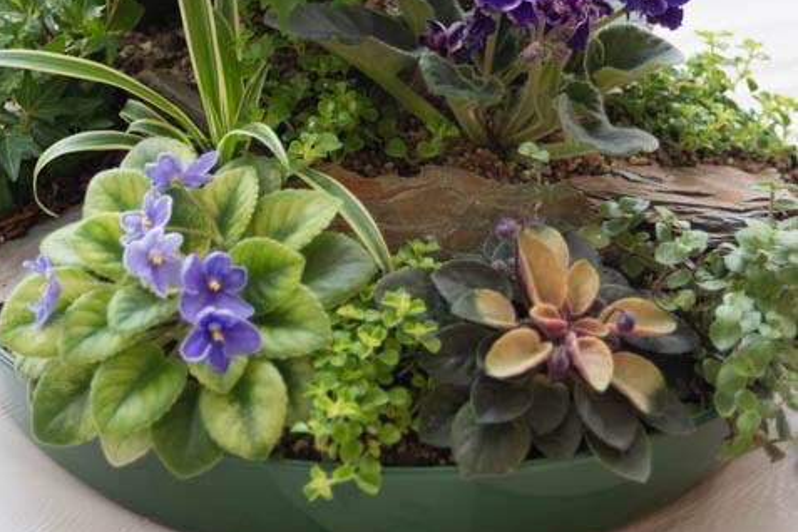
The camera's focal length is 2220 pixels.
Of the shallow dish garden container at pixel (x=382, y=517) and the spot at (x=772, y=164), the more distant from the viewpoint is the spot at (x=772, y=164).
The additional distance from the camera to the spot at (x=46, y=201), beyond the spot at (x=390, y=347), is 173 mm.
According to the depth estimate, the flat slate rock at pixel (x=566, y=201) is 1089 mm from the camera.
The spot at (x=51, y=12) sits 1228 mm from the camera.
